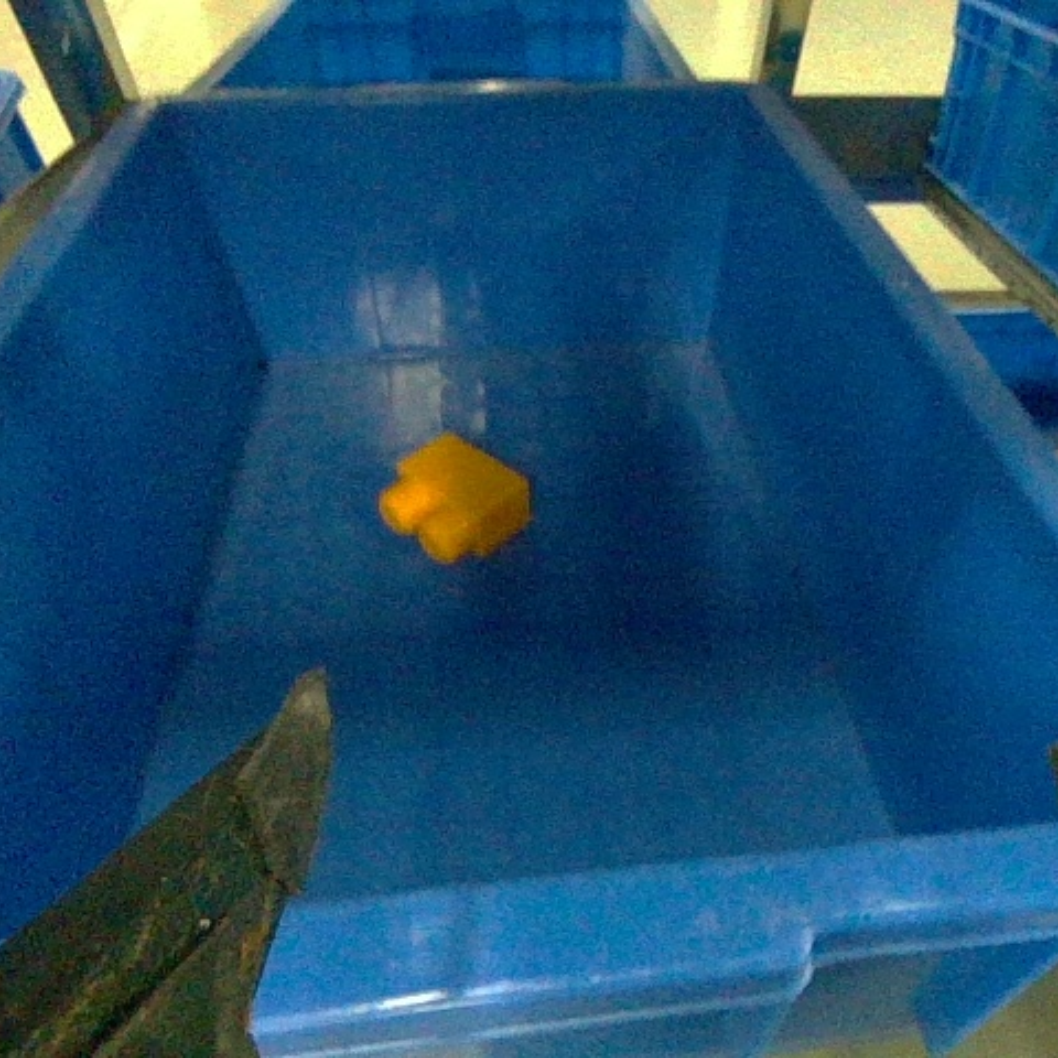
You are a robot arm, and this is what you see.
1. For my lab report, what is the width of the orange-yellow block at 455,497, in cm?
About 7 centimeters, judging by the image.
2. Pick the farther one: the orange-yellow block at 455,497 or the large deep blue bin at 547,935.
The farther one is the orange-yellow block.
